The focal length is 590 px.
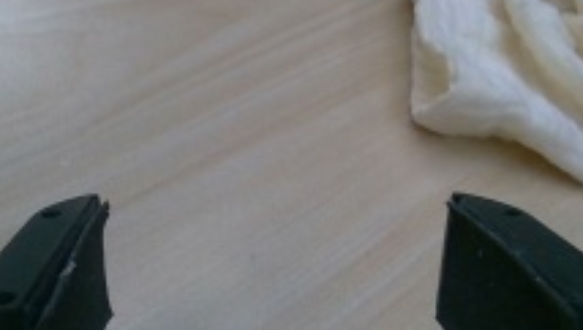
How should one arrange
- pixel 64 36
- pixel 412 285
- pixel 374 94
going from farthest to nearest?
pixel 374 94
pixel 64 36
pixel 412 285

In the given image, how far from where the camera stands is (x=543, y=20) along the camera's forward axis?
8.66 inches

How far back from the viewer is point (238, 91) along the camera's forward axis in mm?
190

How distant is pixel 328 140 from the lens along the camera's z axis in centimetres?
18.7

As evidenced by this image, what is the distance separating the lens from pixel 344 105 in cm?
20.0

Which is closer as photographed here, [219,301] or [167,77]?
[219,301]

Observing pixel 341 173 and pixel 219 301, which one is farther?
pixel 341 173

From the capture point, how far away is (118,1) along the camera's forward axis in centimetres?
20.1

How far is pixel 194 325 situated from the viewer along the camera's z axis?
5.33 inches

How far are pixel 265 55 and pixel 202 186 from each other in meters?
0.063

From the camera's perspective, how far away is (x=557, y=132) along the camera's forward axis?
0.202 meters

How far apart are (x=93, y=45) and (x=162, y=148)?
0.152ft

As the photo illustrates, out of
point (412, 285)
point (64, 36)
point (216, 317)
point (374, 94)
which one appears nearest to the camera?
point (216, 317)

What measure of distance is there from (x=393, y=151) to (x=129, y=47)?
91 millimetres

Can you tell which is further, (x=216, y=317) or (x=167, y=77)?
(x=167, y=77)

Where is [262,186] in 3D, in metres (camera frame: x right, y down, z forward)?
(-0.009, 0.006, 0.168)

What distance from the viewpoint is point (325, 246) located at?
0.161 meters

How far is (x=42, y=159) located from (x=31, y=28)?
54 mm

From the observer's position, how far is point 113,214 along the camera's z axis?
0.148 metres

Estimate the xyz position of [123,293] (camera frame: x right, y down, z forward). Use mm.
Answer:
(-40, 30, 135)

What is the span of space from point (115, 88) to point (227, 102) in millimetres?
35

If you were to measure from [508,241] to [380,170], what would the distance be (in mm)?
101

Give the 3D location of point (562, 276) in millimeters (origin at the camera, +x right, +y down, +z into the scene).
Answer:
(33, 14, 76)
